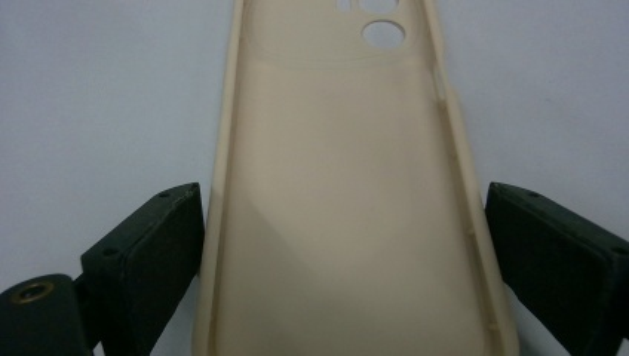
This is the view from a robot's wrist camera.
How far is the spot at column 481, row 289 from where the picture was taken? approximately 0.083 m
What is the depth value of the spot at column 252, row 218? approximately 0.092 m
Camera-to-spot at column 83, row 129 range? approximately 0.120 m
